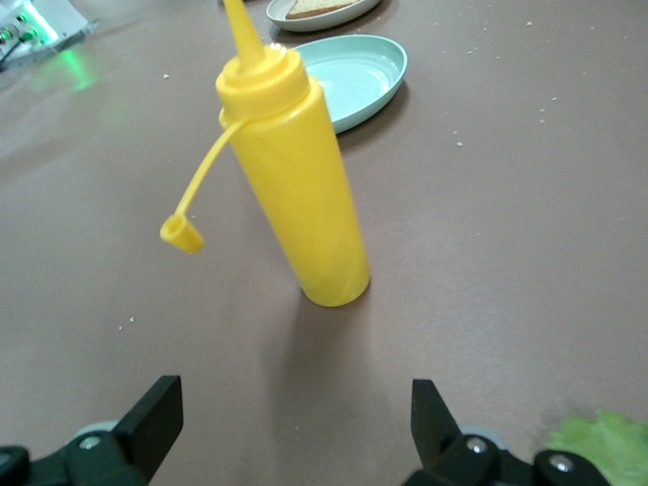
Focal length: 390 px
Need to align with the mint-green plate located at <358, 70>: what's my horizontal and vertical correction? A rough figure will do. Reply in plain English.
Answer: Shift 51 mm to the right and 225 mm up.
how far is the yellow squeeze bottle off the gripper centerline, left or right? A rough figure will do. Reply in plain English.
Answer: 9 mm to the left to line up with the yellow squeeze bottle.
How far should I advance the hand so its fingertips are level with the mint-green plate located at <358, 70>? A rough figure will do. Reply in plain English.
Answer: Approximately 310 mm.
